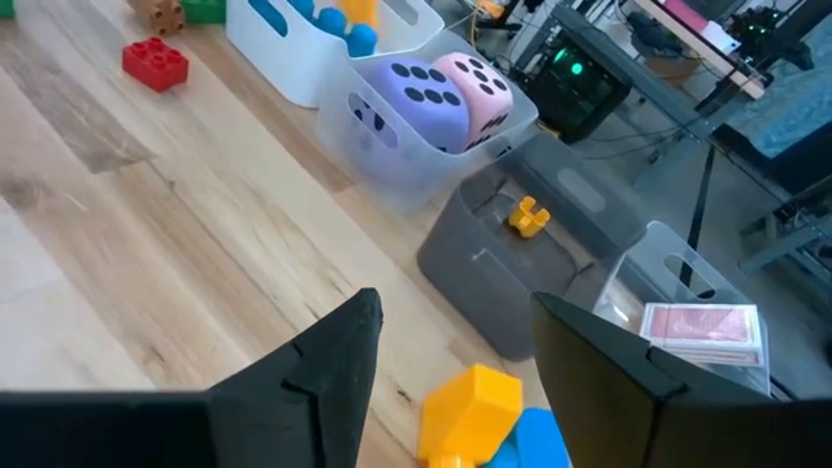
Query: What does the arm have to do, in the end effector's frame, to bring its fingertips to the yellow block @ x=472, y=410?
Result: Move the gripper 0.019 meters right, 0.110 meters down and 0.082 meters forward.
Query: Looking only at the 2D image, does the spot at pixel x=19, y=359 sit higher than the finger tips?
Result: No.
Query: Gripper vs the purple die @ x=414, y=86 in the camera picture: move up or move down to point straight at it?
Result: Go up.
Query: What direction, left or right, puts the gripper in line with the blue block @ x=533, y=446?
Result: Should be right.
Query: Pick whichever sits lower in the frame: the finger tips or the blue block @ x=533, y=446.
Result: The blue block @ x=533, y=446 is lower in the frame.
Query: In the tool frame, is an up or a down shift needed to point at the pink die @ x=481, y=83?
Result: In the tool frame, pointing straight at the pink die @ x=481, y=83 requires the gripper to move up.
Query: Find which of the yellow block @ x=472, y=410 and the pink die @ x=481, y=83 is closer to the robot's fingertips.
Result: closer: the yellow block
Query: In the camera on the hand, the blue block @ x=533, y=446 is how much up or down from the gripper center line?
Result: Shift 0.155 meters down to line up.
